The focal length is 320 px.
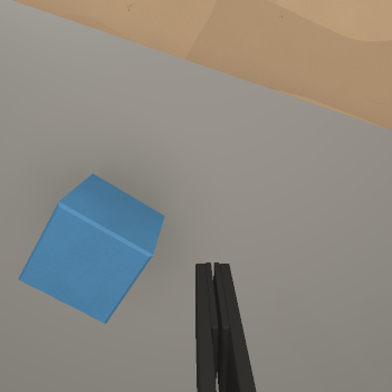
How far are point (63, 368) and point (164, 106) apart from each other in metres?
0.176

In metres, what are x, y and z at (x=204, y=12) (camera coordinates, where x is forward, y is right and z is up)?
(0.135, 0.004, 0.078)

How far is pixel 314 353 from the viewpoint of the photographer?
19.3 centimetres

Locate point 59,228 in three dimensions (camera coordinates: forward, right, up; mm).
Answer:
(122, -52, -12)

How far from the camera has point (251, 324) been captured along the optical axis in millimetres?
186

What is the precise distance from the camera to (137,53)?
13.8 centimetres

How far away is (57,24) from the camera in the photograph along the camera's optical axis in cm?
13.5

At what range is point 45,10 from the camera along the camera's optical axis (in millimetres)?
136

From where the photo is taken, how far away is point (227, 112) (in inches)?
5.74

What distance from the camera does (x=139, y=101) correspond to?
14.5cm

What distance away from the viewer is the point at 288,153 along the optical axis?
0.152 m

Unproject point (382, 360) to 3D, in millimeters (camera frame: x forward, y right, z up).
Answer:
(193, 113, -100)

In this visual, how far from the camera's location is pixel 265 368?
0.649ft
